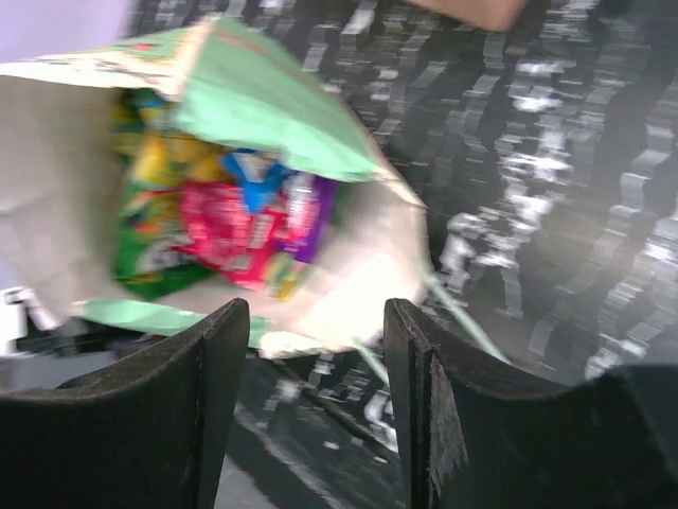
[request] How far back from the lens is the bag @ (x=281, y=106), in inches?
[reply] 9 inches.
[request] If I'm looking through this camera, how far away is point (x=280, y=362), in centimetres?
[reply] 43 centimetres.
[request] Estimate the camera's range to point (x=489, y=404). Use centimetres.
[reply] 6 centimetres.
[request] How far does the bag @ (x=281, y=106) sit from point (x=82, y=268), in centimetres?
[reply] 19 centimetres.
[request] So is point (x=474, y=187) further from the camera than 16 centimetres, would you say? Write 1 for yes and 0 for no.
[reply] 1
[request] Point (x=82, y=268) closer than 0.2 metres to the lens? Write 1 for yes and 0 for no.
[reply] 0
